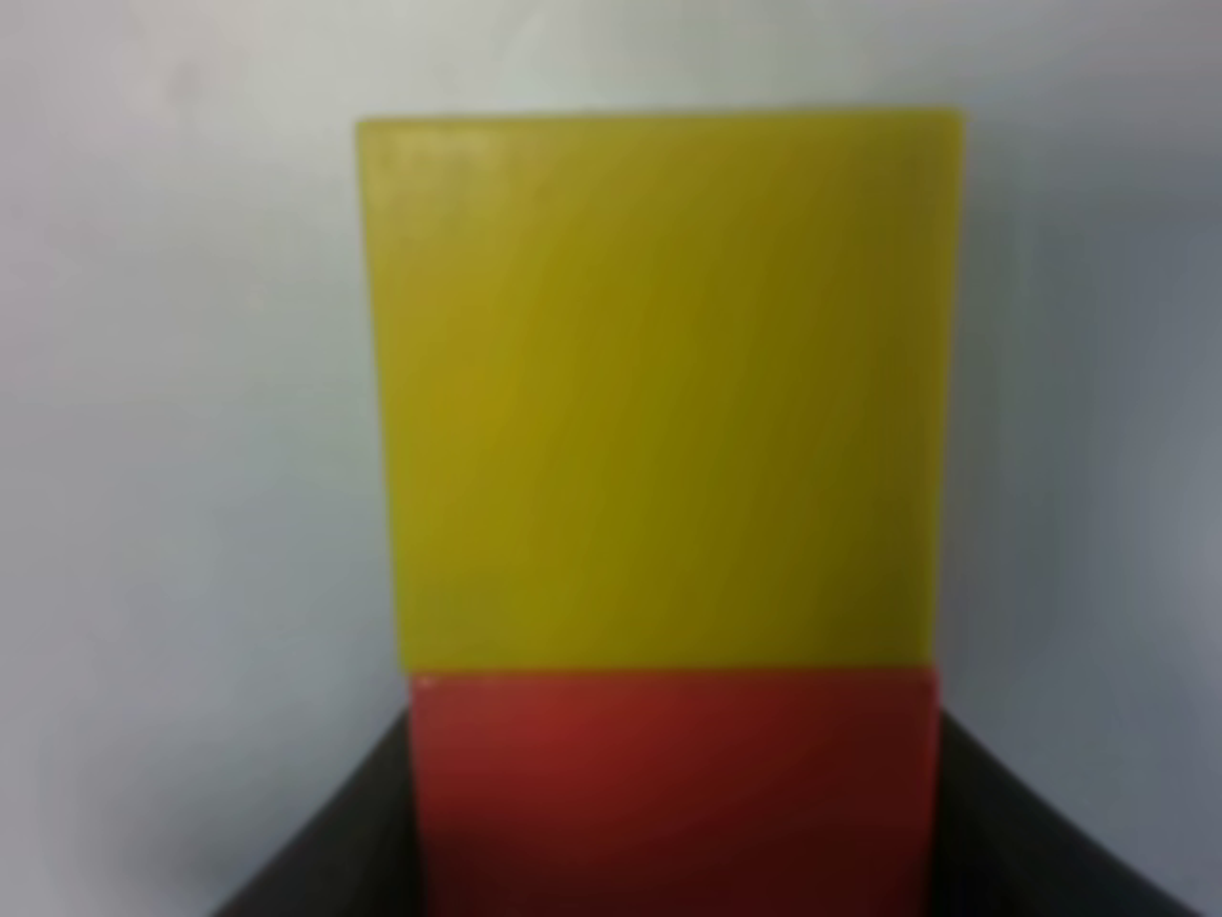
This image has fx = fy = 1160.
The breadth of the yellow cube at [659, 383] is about 4.7 cm.
